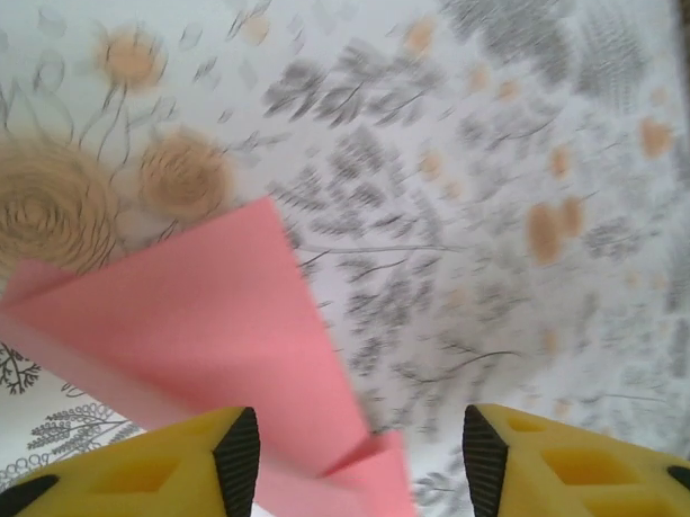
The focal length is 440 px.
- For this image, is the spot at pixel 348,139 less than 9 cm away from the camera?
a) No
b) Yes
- a
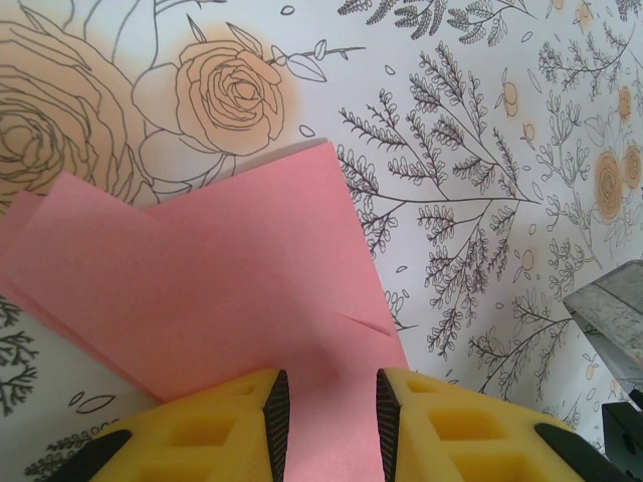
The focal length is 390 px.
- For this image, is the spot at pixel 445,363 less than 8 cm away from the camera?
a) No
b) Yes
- a
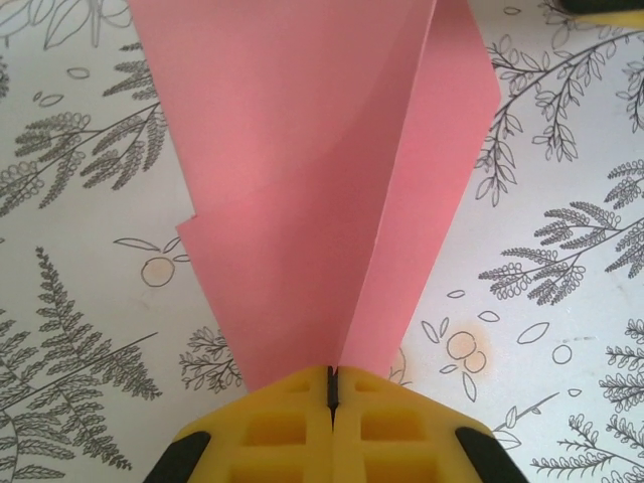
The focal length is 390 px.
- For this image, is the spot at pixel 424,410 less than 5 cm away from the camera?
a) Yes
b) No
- b
